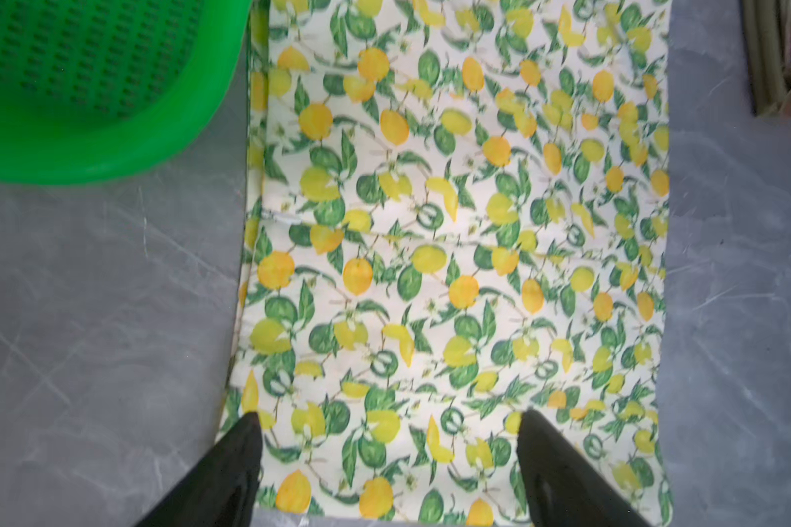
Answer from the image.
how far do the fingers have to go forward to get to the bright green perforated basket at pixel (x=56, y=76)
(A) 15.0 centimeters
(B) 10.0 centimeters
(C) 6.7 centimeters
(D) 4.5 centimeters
A
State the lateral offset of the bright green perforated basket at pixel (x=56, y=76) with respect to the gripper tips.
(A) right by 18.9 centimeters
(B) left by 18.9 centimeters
B
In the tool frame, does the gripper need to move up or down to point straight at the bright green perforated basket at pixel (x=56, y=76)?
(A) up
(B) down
A
